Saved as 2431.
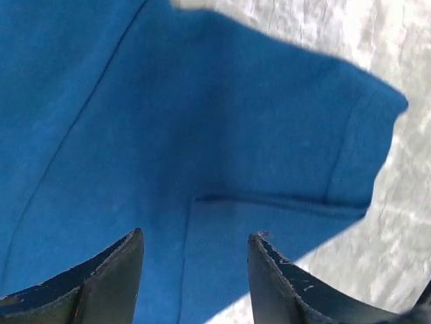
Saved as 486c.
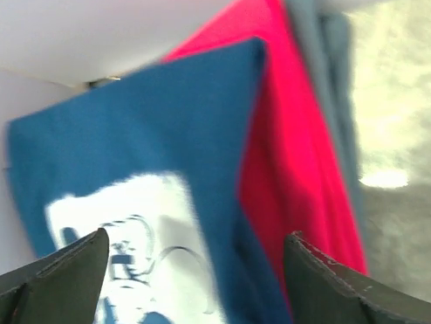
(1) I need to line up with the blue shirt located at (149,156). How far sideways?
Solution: That's 0.026 meters left.
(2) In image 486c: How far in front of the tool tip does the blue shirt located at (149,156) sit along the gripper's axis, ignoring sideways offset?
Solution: I'd say 0.051 meters.
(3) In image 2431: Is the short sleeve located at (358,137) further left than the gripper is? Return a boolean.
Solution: false
